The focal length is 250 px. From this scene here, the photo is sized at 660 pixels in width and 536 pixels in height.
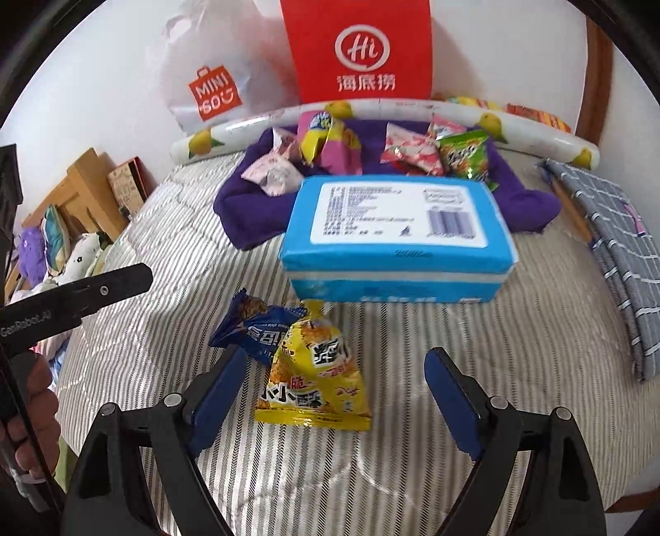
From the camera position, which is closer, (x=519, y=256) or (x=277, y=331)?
(x=277, y=331)

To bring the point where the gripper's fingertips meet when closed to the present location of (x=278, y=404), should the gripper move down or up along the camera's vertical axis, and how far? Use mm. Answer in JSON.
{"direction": "down", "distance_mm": 35}

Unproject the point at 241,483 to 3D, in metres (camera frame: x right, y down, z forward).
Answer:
(-0.062, 0.134, 0.119)

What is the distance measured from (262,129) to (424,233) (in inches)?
13.27

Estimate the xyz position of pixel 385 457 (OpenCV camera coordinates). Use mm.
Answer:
(31, 108, 125)

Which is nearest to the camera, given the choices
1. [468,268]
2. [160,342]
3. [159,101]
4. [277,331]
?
[468,268]

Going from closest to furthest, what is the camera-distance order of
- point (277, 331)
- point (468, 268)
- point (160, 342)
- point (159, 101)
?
point (468, 268), point (277, 331), point (160, 342), point (159, 101)

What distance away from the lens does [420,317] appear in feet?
0.589

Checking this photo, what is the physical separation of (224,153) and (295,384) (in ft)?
1.412

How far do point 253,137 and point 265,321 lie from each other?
0.334 meters

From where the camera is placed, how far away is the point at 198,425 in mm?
62

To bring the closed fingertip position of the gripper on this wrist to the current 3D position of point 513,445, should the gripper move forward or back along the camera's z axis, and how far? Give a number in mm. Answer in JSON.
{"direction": "back", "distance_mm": 82}

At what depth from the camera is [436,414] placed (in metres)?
0.136

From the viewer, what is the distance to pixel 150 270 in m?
0.129

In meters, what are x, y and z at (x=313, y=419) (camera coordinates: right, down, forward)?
(-0.013, 0.082, 0.133)

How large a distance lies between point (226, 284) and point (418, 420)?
192 millimetres

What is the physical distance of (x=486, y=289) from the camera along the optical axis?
6.30 inches

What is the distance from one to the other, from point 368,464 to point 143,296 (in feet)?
0.893

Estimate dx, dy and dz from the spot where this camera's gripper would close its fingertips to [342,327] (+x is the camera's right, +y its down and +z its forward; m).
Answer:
(0.004, -0.002, 0.052)

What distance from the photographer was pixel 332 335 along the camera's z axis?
12.5 cm

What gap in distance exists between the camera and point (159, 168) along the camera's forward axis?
1.889 feet

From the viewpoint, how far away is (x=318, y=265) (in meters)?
0.159

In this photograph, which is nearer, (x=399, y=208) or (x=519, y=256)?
(x=399, y=208)

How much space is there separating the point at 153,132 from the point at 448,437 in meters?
0.844

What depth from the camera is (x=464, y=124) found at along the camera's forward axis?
301 millimetres

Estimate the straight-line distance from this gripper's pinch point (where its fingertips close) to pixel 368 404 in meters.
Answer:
0.050

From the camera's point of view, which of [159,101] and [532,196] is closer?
[532,196]
